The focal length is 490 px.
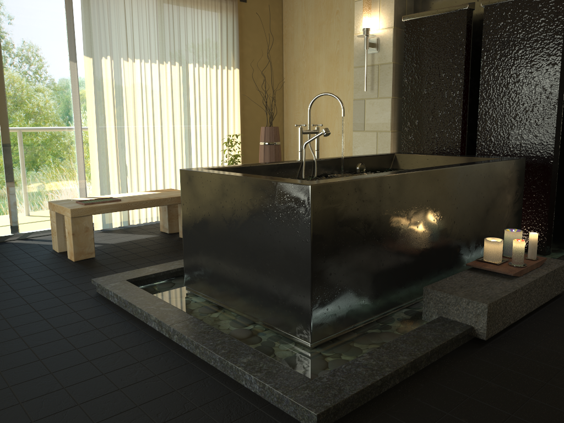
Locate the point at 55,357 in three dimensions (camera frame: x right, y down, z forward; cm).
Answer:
(-99, 67, 214)

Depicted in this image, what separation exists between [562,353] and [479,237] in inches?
41.6

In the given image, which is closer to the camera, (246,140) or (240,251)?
(240,251)

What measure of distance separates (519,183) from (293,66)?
3271 mm

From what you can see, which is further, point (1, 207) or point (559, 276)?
point (1, 207)

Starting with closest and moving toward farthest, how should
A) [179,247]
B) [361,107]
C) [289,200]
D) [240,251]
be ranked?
[289,200], [240,251], [179,247], [361,107]

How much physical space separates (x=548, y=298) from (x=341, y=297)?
4.12ft

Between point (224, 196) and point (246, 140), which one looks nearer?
point (224, 196)

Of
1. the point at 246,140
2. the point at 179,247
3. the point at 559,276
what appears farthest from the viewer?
the point at 246,140

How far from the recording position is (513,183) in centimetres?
333

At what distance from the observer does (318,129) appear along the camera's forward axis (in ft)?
11.3

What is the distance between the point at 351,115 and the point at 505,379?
3.76m

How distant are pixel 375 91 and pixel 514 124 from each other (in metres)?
1.34

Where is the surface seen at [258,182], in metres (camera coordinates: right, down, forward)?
(-0.11, -0.10, 2.28)

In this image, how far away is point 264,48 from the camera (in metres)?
5.78

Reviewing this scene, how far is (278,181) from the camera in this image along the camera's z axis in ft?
7.13

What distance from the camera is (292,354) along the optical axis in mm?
2114

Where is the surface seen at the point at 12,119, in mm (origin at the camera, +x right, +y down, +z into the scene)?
(-2345, -734, 4256)

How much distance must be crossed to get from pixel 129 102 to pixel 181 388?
3.47m

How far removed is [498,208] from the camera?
3.22 m

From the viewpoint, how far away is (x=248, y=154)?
5.80m

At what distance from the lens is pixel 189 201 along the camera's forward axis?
9.09ft

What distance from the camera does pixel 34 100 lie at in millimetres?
4353
